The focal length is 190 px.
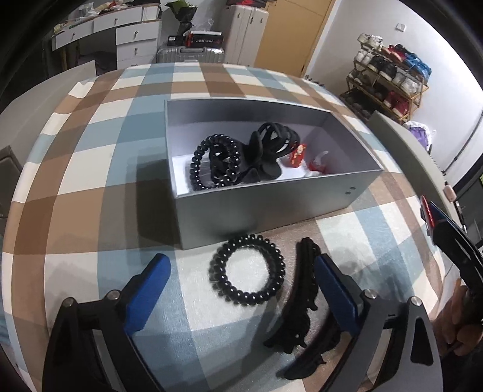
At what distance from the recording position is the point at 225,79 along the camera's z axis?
31.8 cm

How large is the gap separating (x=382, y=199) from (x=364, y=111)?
1.438m

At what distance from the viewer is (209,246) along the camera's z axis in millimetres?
132

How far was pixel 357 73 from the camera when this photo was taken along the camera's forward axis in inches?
41.43

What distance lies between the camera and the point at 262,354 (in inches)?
3.78

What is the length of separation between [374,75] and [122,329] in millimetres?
1851

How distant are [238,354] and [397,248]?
227 mm

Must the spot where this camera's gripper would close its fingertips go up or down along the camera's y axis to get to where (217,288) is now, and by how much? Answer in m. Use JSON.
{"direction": "down", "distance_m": 0.022}

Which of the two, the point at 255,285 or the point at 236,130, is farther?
the point at 236,130

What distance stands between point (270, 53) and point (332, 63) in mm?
739

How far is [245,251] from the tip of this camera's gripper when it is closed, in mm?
7

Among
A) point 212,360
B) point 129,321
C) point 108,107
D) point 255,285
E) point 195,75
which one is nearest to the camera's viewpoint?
point 129,321

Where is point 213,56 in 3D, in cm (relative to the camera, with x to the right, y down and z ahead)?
(-19.4, -103.1, 97.1)

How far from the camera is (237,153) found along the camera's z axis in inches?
5.38

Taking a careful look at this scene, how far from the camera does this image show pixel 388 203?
0.725ft

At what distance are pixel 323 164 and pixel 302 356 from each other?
19.6cm

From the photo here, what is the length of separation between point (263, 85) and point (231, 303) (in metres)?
0.406

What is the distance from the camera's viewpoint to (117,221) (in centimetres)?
12.4

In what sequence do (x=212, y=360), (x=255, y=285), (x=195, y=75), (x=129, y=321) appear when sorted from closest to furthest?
1. (x=129, y=321)
2. (x=212, y=360)
3. (x=255, y=285)
4. (x=195, y=75)

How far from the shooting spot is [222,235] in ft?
0.413

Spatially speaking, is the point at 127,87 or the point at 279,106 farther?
the point at 127,87

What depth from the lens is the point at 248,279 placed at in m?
0.125

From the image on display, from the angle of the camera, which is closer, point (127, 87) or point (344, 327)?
point (344, 327)

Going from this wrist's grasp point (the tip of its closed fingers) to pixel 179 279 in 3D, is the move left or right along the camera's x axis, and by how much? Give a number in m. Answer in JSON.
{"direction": "left", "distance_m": 0.043}

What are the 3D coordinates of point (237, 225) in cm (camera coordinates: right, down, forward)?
(-0.3, 1.3, 11.9)

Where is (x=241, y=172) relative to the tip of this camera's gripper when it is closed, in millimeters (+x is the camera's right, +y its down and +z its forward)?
(0, -61, 14)

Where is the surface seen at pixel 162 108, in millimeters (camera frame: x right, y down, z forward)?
(-112, -138, 219)
